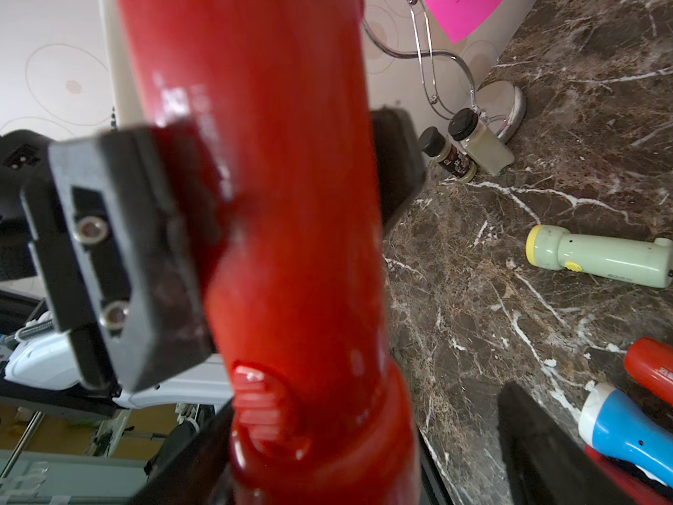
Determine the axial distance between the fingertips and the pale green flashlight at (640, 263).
0.171 metres.
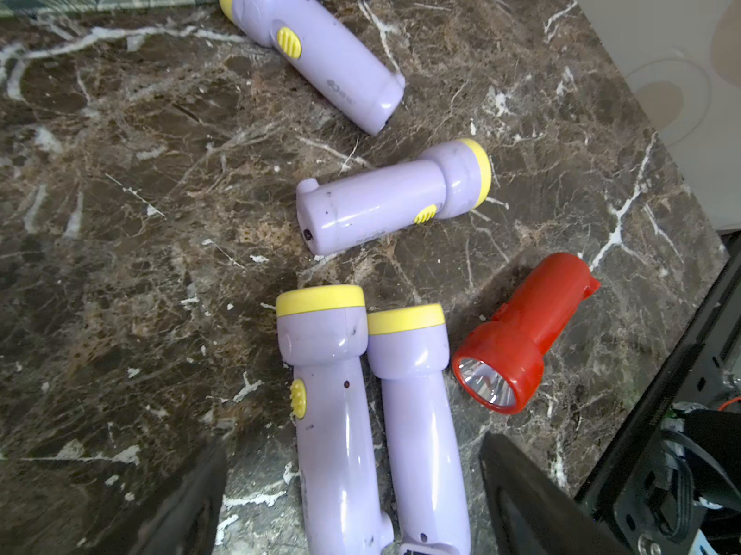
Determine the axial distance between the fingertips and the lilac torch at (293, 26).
0.164 metres.
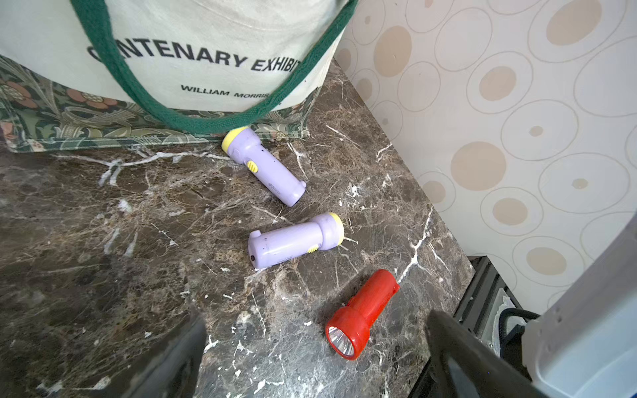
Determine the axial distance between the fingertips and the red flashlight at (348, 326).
0.096 metres.
